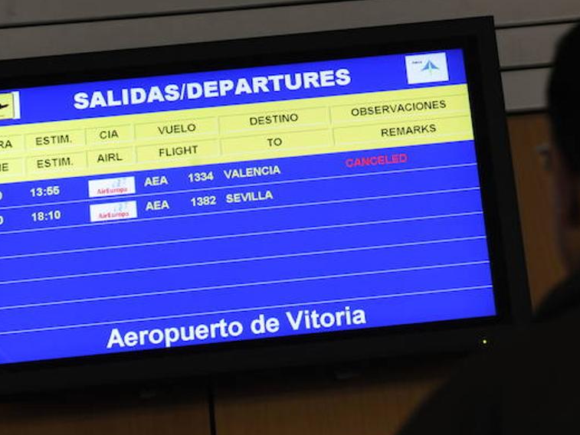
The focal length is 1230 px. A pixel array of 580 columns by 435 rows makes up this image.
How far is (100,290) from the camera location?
121 inches

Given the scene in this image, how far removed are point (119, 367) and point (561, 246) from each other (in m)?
1.83

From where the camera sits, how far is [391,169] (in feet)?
10.3

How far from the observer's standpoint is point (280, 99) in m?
3.20

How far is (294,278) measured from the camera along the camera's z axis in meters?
3.08

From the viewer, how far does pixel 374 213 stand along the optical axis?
3.10 meters

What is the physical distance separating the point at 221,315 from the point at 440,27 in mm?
949

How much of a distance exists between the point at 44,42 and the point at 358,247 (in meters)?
1.08

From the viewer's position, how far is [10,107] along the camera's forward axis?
3233mm

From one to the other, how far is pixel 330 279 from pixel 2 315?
82 cm

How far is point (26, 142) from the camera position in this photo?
126 inches

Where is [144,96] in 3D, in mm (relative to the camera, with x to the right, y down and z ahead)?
(-377, -315, 3212)

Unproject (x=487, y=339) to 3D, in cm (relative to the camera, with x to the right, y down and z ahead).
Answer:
(49, 30, 303)

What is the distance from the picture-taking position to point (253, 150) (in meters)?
3.16

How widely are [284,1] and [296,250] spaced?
79cm

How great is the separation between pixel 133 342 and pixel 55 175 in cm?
48

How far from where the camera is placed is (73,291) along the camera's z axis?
122 inches

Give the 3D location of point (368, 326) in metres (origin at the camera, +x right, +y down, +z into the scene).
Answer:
(0.19, 0.27, 3.05)
